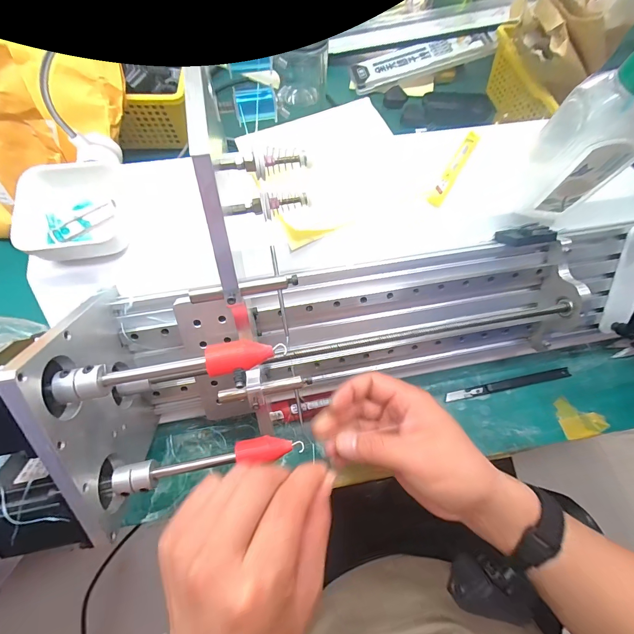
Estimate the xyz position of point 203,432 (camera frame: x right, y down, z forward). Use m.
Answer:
(-0.122, 0.125, 0.367)

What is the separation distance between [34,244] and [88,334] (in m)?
0.086

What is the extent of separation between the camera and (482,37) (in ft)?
1.851

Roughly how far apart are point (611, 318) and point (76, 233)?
529 millimetres

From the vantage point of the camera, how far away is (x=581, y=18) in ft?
1.334

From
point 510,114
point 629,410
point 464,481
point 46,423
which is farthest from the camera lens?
point 510,114

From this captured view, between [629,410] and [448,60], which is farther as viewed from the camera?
[448,60]

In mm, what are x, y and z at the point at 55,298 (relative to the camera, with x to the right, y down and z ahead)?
(-224, -16, 292)

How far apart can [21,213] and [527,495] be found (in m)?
0.456

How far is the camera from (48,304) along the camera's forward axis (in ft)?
0.957

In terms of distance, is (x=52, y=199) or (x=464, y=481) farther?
(x=52, y=199)

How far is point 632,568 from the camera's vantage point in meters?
0.260

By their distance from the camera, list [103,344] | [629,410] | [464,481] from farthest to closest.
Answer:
[629,410] > [103,344] > [464,481]

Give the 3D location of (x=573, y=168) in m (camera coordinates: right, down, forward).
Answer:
(0.199, -0.115, 0.264)

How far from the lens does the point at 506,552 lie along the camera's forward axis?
265mm

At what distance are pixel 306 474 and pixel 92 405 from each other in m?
0.153

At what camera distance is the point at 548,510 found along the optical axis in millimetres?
257

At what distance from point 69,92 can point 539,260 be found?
1.805 feet

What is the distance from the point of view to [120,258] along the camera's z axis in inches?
11.64

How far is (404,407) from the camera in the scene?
0.919 ft

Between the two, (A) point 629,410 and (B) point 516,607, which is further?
(A) point 629,410

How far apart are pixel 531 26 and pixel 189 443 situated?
2.317 feet

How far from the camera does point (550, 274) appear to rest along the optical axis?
0.325 metres
